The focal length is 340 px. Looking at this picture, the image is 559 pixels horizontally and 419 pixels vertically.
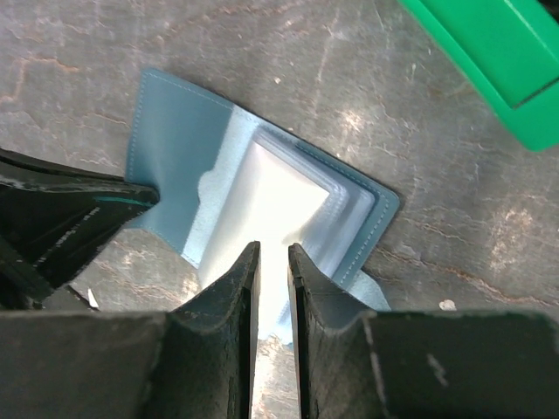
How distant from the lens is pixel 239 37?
0.183 meters

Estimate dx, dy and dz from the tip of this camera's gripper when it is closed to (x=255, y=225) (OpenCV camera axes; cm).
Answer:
(-1.0, -1.0, 3.1)

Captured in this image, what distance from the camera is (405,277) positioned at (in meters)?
0.160

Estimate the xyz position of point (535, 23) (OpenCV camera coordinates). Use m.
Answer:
(0.068, -0.049, 0.090)

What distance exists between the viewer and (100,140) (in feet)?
0.827

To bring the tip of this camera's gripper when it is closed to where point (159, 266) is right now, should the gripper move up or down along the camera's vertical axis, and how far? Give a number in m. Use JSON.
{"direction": "down", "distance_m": 0.022}

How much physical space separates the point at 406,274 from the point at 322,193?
0.179 feet

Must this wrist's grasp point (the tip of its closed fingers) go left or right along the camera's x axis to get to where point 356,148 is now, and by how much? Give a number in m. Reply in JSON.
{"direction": "right", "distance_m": 0.039}

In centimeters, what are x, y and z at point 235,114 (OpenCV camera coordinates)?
(-2.3, -5.3, 18.8)

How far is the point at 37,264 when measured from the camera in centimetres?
16.9

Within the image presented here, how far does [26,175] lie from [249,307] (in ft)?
0.443

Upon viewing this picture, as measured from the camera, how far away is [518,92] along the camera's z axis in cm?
10.0

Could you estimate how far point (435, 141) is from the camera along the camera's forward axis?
14.5 centimetres

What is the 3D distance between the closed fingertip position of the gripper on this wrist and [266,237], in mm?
29

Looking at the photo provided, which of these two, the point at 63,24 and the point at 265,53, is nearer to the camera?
the point at 265,53

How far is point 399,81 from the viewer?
148mm

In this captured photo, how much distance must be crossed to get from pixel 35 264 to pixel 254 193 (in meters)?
0.114

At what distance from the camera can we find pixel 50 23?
0.259m

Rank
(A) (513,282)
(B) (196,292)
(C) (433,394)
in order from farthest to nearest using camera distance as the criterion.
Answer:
(B) (196,292) > (A) (513,282) > (C) (433,394)

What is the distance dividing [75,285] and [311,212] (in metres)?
0.245

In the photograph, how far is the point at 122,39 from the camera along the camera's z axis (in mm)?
225

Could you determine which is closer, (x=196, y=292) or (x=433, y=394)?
(x=433, y=394)

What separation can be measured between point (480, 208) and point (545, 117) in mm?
52

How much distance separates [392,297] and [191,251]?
0.125 metres

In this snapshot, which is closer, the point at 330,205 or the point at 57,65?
the point at 330,205

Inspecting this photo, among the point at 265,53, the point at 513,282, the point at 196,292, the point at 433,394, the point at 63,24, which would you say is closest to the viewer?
the point at 433,394

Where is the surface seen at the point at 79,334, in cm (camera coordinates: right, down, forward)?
(-1.9, 1.2, 3.3)
